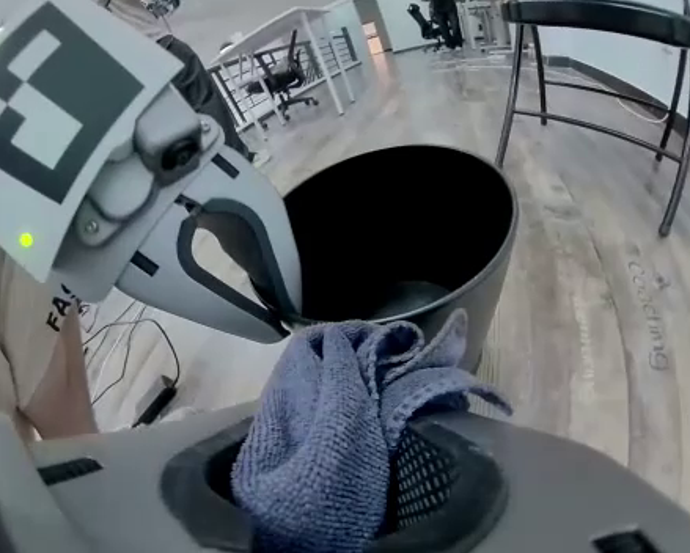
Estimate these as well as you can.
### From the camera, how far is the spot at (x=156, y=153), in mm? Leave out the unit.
67

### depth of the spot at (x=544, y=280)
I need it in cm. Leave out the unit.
34.3

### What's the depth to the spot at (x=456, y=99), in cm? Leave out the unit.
108.8

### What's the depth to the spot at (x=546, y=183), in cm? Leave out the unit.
48.1

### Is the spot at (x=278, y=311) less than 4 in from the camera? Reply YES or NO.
NO

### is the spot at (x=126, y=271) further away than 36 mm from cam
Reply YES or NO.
YES

